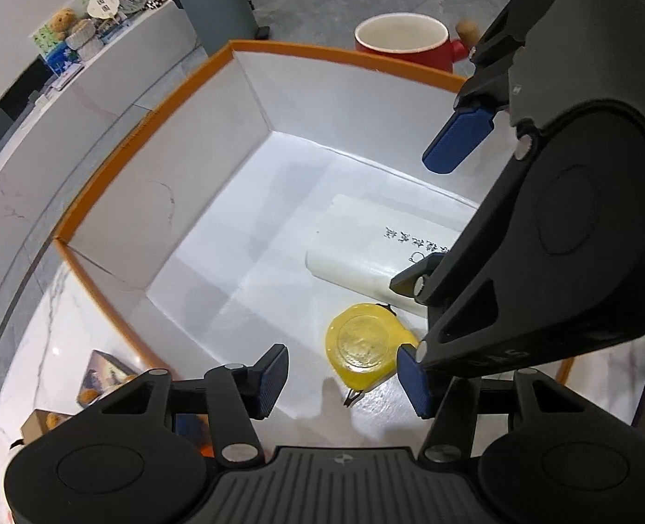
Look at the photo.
Say whether the yellow round tape measure seen at (363, 345) sits closer to the lens than the spot at (443, 182) does.
yes
From the camera's point of view, is the wooden handle seen at (468, 33) more than 6 inches away?
yes
Please give distance of the wooden handle seen at (468, 33) from the yellow round tape measure seen at (363, 345). Roughly is fine. Don't use digits.
eleven inches
How much distance separates the camera from the spot at (252, 102)? Roughly is fine. Don't use digits.
eleven inches
